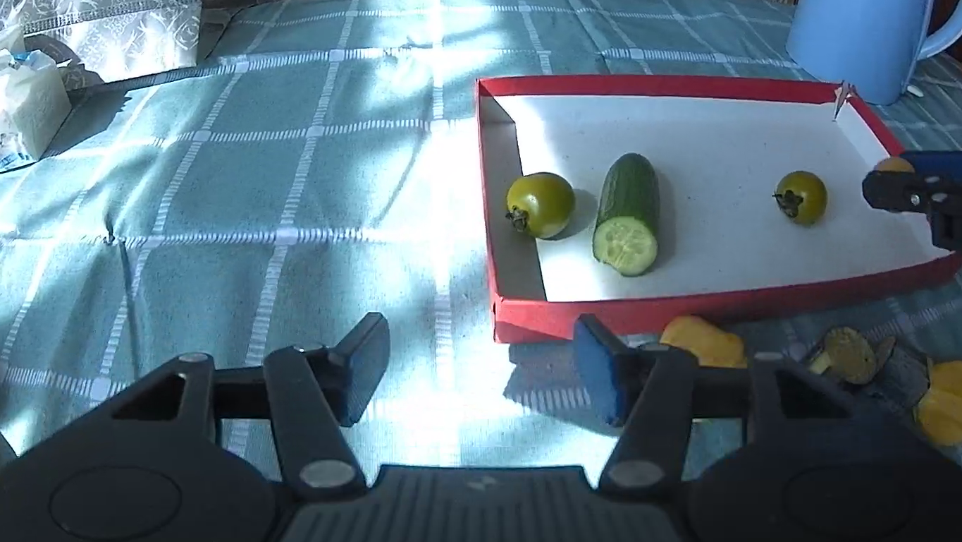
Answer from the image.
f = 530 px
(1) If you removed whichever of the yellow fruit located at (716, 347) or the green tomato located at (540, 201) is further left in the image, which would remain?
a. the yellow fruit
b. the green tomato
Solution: a
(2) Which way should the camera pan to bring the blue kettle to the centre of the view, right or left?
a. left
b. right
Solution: b
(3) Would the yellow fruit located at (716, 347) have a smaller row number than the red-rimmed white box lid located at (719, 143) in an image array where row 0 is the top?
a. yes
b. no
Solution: b
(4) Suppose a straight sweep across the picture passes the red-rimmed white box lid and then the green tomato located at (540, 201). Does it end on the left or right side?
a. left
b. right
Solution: a
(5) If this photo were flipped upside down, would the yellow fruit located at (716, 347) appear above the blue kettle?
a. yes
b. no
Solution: a
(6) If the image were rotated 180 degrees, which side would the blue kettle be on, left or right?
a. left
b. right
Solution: a
